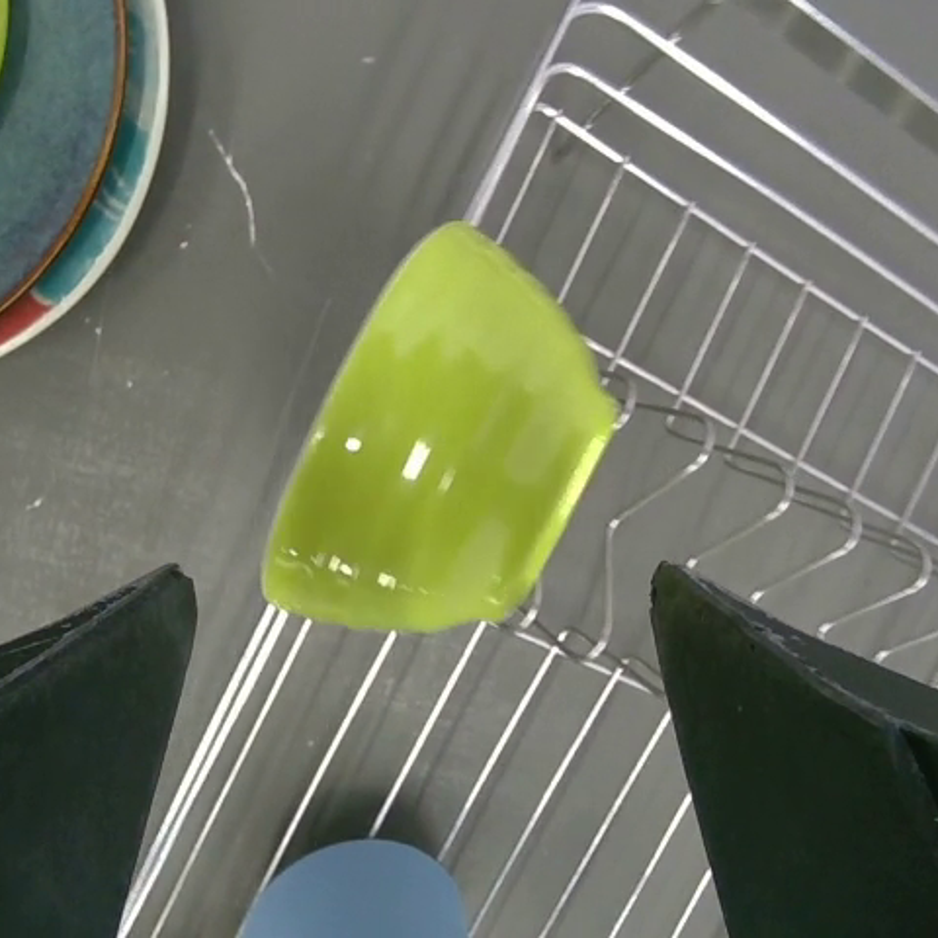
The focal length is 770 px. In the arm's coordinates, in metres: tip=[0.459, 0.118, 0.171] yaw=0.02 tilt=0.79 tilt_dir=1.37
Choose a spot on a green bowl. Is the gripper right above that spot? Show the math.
Green bowl: at (466, 425)
Spot straight below the gripper: (415, 571)
Gap right in the picture ≈ 0.009 m
Gap up in the picture ≈ 0.029 m
Picture right, in the arm's axes = (cos(yaw), sin(yaw)) = (cos(0.02), sin(0.02)) = (1.000, 0.020)
Picture up, in the arm's axes = (-sin(yaw), cos(yaw)) = (-0.020, 1.000)
Move = gap right × picture right + gap up × picture up = 0.009 × (1.000, 0.020) + 0.029 × (-0.020, 1.000) = (0.008, 0.029) m
New position = tip + move = (0.459, 0.118) + (0.008, 0.029) = (0.467, 0.147) m
Length of the move = √(0.008² + 0.029²) = 0.030 m
Lined up (within 0.02 m)? 0.030 ≥ 0.02, so no
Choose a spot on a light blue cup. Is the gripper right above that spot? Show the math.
Light blue cup: at (360, 888)
Spot straight below the gripper: (415, 571)
Gap right in the picture ≈ 0.001 m
Gap up in the picture ≈ -0.139 m
Picture right, in the arm's axes = (cos(yaw), sin(yaw)) = (cos(0.02), sin(0.02)) = (1.000, 0.020)
Picture up, in the arm's axes = (-sin(yaw), cos(yaw)) = (-0.020, 1.000)
Move = gap right × picture right + gap up × picture up = 0.001 × (1.000, 0.020) + (-0.139) × (-0.020, 1.000) = (0.004, -0.139) m
New position = tip + move = (0.459, 0.118) + (0.004, -0.139) = (0.463, -0.021) m
Length of the move = √(0.004² + (-0.139)²) = 0.139 m
Lined up (within 0.02 m)? 0.139 ≥ 0.02, so no
